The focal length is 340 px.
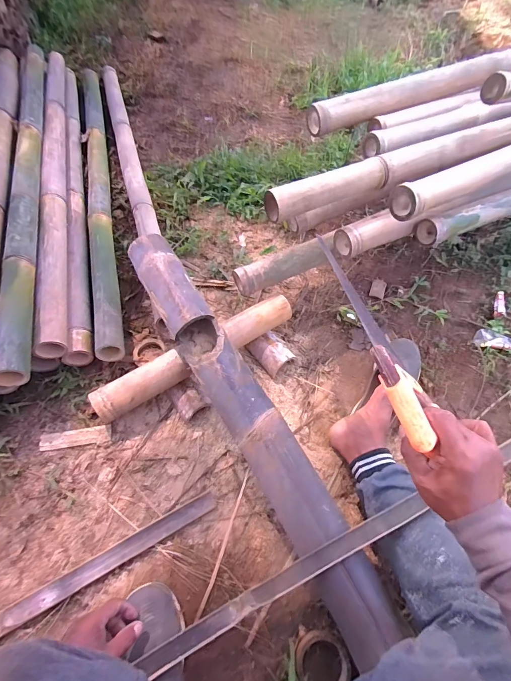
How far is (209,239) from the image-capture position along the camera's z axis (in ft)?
3.748

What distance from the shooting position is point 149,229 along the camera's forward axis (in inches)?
39.79

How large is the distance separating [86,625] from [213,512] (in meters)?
0.251

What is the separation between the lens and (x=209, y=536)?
0.642 meters

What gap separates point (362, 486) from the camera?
0.623 metres

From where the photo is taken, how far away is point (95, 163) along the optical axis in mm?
1203

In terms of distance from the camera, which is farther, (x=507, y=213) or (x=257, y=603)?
(x=507, y=213)

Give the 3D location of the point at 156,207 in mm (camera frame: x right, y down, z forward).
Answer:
(-333, -449, 1162)

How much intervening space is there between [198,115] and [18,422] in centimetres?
157.9

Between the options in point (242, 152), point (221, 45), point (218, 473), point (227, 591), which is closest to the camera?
point (227, 591)

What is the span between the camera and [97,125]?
4.927ft

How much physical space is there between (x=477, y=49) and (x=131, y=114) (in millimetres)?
2016

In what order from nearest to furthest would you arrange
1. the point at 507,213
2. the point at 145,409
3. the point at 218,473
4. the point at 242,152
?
the point at 218,473 → the point at 145,409 → the point at 507,213 → the point at 242,152

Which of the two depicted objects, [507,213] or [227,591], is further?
[507,213]

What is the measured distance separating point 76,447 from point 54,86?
163.7cm

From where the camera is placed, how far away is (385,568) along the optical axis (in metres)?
0.614

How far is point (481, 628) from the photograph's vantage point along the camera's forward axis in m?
0.408

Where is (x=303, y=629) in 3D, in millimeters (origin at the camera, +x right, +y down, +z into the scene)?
(81, 489, 566)

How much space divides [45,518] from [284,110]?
1946mm

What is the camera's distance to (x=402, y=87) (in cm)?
95.1

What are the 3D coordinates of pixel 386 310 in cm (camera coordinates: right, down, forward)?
(38.5, -8.8, 98.4)

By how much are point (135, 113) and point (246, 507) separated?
1756 millimetres
